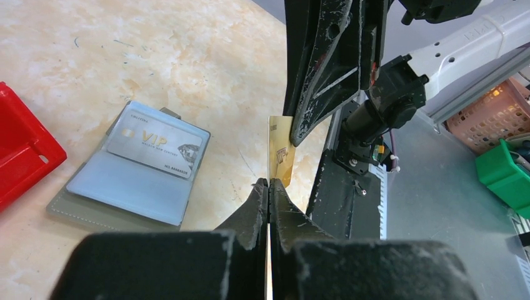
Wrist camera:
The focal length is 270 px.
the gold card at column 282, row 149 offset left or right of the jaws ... 0.008 metres right
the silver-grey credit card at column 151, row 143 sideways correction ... 0.127 metres left
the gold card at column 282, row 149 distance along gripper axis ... 0.037 metres
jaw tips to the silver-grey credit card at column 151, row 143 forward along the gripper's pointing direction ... 0.111 metres
